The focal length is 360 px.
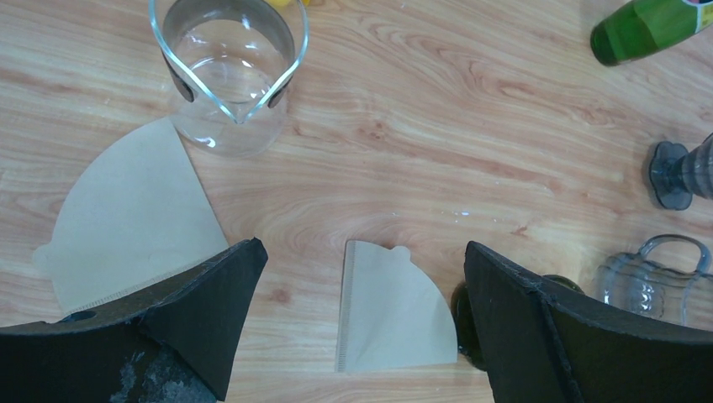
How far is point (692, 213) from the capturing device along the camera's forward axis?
0.509 meters

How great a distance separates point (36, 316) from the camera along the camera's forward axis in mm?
243

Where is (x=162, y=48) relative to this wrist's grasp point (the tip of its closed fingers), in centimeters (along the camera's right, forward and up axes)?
(-8.9, 1.3, 8.8)

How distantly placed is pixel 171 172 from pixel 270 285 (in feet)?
0.382

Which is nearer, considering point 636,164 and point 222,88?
point 222,88

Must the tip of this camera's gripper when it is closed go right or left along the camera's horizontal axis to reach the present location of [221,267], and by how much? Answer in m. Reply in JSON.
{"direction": "left", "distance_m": 0.042}

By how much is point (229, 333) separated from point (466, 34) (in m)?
0.386

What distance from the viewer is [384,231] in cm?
33.9

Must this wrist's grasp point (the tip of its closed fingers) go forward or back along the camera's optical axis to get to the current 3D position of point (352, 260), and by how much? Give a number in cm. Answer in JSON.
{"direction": "forward", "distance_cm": 17.3}

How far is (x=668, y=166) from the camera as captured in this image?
1.540ft

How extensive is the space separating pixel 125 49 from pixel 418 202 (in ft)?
0.896

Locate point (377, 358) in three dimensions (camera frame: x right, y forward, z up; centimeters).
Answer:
(1.3, 32.5, -13.8)

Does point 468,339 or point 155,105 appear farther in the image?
point 468,339

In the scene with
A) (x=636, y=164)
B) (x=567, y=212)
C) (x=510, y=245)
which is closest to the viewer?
(x=510, y=245)

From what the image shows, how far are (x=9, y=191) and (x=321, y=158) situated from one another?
0.719 feet

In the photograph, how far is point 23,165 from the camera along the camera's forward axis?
0.246 m

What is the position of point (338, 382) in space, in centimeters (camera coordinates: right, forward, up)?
(-2.1, 31.3, -15.4)

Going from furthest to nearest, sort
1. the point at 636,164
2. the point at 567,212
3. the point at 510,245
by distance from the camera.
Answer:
the point at 636,164
the point at 567,212
the point at 510,245

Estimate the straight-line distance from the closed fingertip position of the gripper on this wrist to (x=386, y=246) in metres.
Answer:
0.191

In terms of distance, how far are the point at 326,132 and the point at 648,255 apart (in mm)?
450

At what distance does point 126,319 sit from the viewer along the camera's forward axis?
70 millimetres

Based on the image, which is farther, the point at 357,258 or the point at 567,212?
the point at 567,212

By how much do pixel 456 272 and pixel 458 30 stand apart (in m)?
0.255

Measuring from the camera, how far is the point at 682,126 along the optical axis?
1.690 ft

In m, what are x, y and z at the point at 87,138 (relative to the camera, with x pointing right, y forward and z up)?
(-0.199, 0.260, 0.048)

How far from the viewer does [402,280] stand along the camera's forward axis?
328 millimetres

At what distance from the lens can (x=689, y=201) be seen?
481 mm
